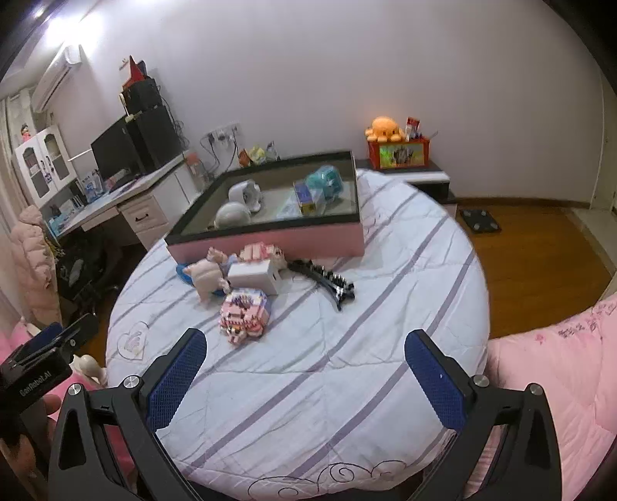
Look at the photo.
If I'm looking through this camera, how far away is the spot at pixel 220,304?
About 266 mm
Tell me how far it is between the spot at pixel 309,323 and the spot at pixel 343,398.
About 82 mm
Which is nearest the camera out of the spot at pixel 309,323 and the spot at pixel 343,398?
The spot at pixel 343,398
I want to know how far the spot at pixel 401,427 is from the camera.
About 133 mm
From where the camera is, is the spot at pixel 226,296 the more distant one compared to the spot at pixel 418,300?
Yes
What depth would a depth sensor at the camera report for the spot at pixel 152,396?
About 58 mm
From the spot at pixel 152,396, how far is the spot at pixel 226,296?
About 214 mm
